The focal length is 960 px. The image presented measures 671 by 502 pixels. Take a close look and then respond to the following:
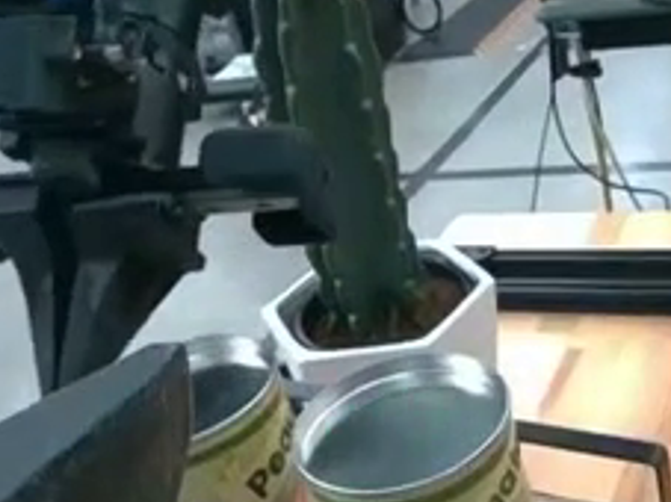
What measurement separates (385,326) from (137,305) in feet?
0.72

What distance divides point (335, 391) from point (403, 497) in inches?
2.27

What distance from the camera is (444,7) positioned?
17.569 feet

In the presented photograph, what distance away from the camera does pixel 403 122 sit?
13.168ft

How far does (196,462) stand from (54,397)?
223 mm

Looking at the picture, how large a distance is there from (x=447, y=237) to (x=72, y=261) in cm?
61.4

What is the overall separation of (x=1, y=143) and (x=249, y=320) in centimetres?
246.9

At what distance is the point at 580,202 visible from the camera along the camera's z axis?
2941 millimetres

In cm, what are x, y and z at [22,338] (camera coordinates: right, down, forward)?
(-98.3, 27.3, 313.1)

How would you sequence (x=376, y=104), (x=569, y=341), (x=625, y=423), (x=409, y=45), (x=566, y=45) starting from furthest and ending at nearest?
(x=409, y=45)
(x=566, y=45)
(x=569, y=341)
(x=625, y=423)
(x=376, y=104)

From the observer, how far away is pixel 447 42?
4939 millimetres

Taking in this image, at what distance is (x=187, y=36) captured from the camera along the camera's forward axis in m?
0.41

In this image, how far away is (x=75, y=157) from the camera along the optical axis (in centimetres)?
36.9

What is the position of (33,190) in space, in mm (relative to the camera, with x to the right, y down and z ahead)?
(-114, -23, 376)

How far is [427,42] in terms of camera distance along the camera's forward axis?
4982mm

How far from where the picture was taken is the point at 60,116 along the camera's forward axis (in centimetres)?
34.6

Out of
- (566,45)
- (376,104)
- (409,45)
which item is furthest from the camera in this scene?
(409,45)

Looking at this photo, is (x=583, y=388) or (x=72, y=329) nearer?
(x=72, y=329)

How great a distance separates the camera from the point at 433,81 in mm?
4427

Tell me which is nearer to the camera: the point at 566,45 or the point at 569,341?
the point at 569,341

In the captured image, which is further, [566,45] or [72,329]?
[566,45]

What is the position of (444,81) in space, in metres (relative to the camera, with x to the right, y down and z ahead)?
(0.511, -0.786, 4.376)

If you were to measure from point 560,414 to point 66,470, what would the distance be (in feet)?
2.02
